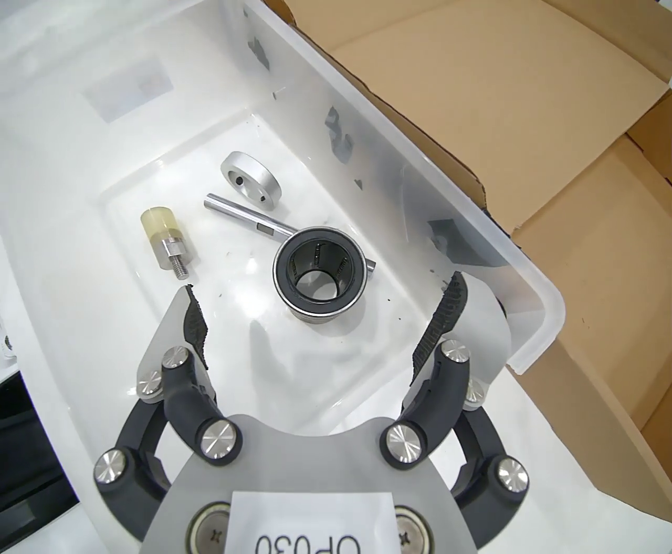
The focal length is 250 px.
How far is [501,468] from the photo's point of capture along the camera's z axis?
0.062 metres

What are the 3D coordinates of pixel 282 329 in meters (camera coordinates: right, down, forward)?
(-0.029, 0.045, 0.195)

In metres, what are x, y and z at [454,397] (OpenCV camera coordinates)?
(0.038, 0.035, 0.069)

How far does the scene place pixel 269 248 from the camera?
210 millimetres

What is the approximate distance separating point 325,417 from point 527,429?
0.510 ft

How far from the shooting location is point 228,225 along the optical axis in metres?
0.214

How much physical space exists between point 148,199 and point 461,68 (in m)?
0.293

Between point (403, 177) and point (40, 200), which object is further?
point (40, 200)

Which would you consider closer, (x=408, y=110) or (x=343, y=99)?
(x=343, y=99)

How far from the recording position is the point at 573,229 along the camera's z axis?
0.223m

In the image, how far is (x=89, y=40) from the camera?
0.475 feet

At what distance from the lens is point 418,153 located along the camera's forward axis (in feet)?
0.405

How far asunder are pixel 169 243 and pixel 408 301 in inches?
7.54

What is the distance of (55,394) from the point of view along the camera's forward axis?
184 mm

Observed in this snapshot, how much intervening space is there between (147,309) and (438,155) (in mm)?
225

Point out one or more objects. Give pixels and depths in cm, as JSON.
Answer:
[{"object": "bin", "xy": [237, 315], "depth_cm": 19.8}, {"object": "bearing", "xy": [318, 273], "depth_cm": 20.3}]

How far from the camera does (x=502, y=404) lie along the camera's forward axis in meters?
0.183

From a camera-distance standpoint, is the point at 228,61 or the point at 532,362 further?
the point at 228,61
